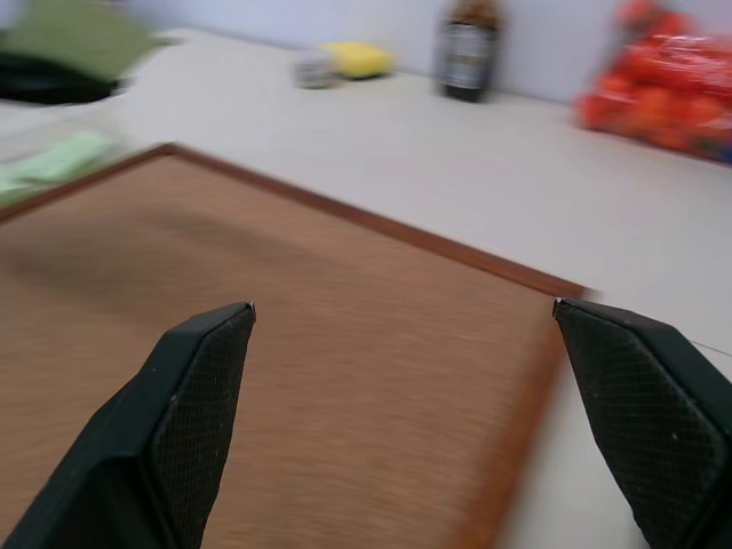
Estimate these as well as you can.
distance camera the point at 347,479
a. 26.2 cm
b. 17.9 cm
b. 17.9 cm
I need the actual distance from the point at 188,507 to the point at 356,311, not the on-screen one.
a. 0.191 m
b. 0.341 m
a. 0.191 m
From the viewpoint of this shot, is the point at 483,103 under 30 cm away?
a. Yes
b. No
b. No
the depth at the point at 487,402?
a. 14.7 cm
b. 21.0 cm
b. 21.0 cm
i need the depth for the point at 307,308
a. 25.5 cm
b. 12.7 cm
a. 25.5 cm
